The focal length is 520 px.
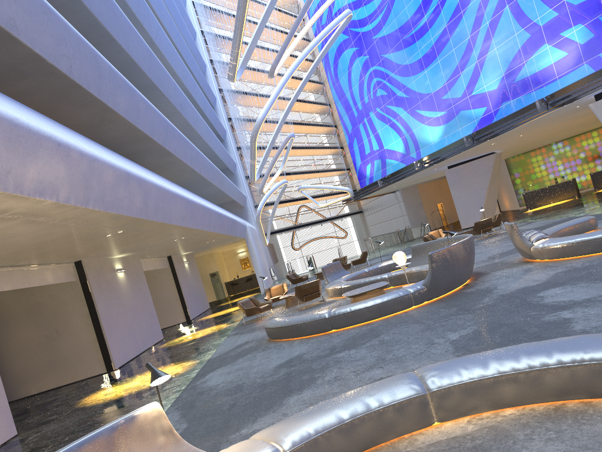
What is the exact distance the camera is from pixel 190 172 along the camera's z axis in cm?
2416

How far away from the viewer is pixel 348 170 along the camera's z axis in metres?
60.4

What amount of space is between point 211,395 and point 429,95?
25.6 m

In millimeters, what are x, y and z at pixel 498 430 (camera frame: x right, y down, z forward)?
(1571, 1486, 4151)

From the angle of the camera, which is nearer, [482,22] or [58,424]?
[58,424]

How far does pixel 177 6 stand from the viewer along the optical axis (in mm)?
33459

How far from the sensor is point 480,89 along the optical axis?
25823 mm

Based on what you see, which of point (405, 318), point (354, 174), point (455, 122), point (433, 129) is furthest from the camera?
point (354, 174)

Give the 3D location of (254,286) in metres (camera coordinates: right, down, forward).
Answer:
(-3.48, 3.21, 38.81)

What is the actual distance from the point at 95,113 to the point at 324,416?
11648mm

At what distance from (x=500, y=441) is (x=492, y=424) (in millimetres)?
332

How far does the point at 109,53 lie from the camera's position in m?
15.8

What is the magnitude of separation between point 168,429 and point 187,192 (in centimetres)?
1328

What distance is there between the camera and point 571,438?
12.1ft

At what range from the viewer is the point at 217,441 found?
599cm

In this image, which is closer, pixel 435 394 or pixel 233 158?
pixel 435 394

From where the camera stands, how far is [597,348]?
412 cm

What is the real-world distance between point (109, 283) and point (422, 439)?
1454 cm

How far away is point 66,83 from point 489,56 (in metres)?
20.1

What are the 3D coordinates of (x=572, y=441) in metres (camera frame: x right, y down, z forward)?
(1.90, 1.38, 3.65)

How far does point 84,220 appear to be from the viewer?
9.37 m

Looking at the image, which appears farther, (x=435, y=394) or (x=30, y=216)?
(x=30, y=216)

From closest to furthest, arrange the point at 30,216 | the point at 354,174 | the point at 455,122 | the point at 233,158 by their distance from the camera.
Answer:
the point at 30,216 → the point at 455,122 → the point at 233,158 → the point at 354,174
